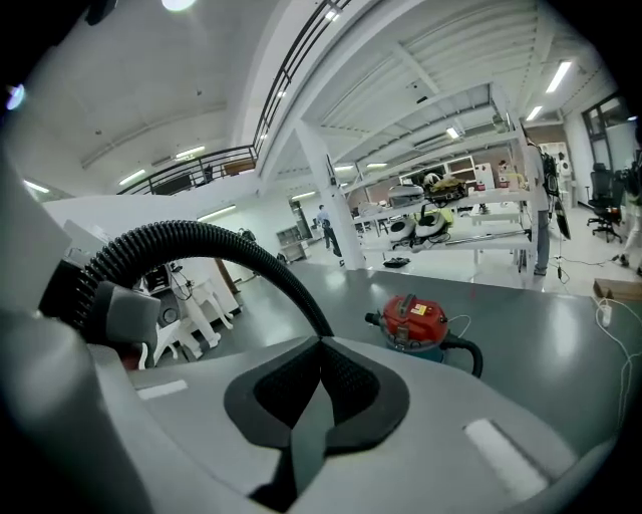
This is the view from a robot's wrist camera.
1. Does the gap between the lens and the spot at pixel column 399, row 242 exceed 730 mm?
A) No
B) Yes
B) Yes
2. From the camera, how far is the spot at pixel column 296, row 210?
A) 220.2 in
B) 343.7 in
A) 220.2 in
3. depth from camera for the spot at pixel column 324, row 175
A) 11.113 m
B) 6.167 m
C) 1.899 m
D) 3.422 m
C) 1.899 m
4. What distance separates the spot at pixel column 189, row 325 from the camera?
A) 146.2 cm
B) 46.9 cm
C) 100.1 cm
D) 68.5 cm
A) 146.2 cm
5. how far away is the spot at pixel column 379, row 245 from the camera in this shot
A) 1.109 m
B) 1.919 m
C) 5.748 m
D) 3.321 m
B) 1.919 m
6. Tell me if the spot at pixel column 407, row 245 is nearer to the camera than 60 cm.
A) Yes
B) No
B) No
